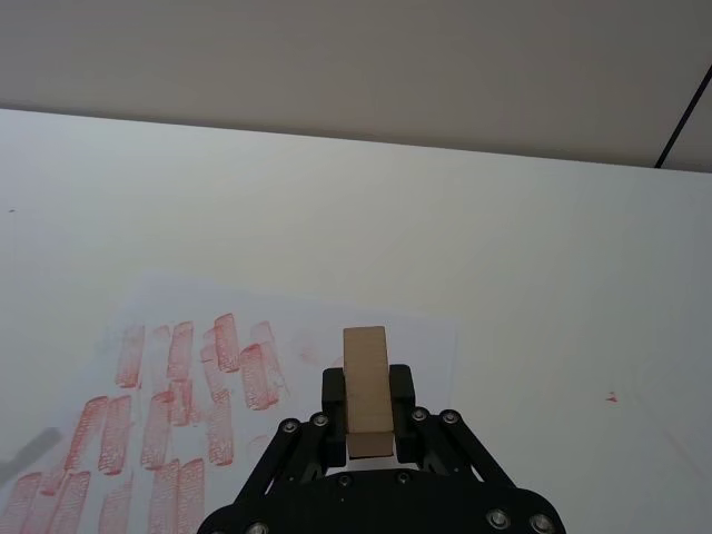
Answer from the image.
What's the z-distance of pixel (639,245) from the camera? 0.304 m
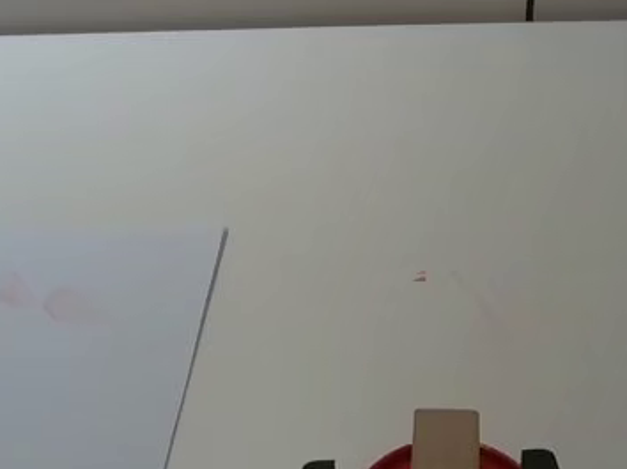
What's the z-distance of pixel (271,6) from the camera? 0.456 m
